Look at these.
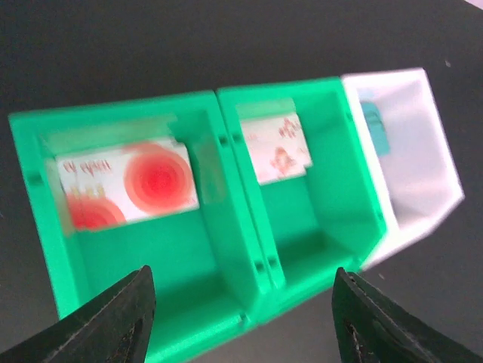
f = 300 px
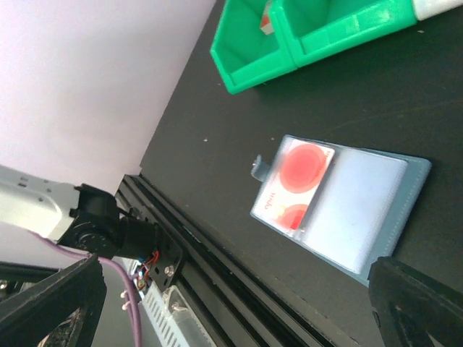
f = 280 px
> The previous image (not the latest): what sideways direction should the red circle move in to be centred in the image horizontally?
right
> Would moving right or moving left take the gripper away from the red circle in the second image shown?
left
